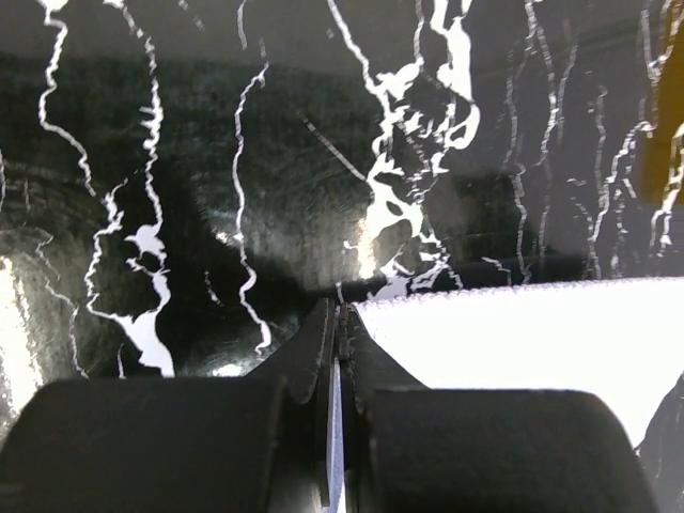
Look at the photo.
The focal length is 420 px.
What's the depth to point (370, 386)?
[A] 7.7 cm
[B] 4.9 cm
A
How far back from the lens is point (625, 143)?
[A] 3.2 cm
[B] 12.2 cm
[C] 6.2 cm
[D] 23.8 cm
D
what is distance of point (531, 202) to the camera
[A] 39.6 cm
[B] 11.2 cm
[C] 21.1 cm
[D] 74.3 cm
C
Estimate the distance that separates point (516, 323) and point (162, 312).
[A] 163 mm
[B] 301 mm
A
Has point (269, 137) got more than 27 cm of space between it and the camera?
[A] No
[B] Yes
A
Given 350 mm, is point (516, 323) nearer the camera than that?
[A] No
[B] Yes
B
